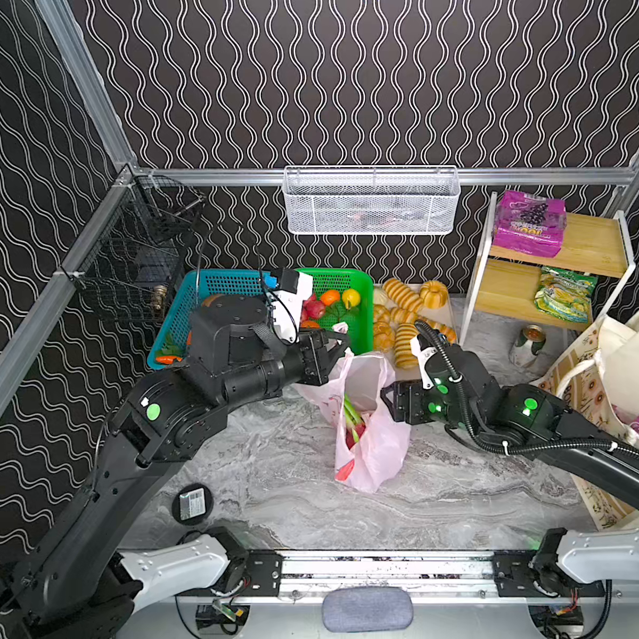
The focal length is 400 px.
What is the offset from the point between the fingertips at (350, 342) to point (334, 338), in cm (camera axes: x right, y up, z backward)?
-2.1, 0.5, 3.2
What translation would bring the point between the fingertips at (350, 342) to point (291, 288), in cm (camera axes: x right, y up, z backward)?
-7.2, 6.8, 7.2
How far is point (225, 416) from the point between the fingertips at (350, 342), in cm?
21.8
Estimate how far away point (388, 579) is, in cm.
76.4
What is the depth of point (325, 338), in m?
0.478
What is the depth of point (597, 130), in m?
0.886
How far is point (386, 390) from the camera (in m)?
0.662
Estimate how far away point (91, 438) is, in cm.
81.9
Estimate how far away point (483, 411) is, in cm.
50.6
